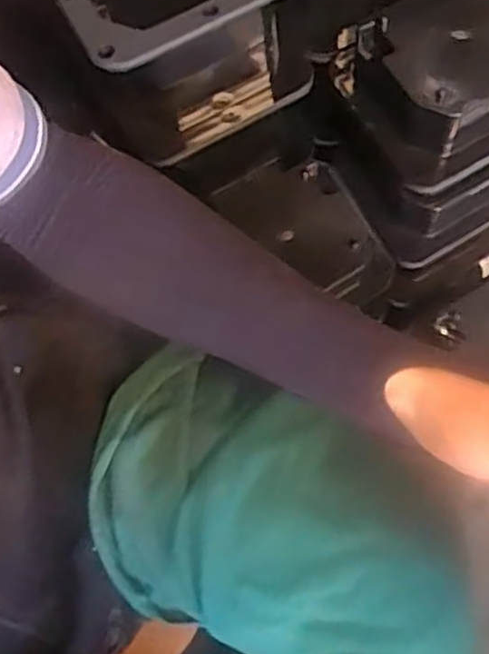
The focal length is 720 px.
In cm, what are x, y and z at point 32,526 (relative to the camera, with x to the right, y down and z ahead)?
(-14.1, 13.2, 51.9)

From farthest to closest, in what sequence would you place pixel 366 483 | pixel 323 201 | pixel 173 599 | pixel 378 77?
pixel 323 201 → pixel 378 77 → pixel 173 599 → pixel 366 483

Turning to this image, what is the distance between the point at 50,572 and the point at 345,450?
0.750 feet

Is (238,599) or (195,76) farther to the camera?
(195,76)

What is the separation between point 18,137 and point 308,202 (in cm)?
27.0

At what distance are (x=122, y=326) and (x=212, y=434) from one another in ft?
0.39

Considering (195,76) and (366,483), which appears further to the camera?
(195,76)

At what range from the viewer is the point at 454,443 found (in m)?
0.32

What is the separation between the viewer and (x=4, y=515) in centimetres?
52.3

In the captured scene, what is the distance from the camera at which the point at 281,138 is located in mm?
619

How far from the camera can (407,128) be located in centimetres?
49.6

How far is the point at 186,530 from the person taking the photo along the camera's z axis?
1.404 ft

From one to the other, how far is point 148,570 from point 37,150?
24.6 cm

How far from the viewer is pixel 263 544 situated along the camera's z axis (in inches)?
16.23

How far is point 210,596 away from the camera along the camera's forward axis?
43.3cm

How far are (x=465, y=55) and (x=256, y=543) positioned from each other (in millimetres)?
341

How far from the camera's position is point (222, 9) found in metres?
0.42

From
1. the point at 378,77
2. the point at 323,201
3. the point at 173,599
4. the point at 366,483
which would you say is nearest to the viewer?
the point at 366,483

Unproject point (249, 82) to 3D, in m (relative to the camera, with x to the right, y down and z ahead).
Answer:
(0.004, -0.181, 0.522)

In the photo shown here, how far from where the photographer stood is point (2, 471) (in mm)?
524

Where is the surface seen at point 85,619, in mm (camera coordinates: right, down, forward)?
(-102, 188, 506)

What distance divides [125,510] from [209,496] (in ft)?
0.17
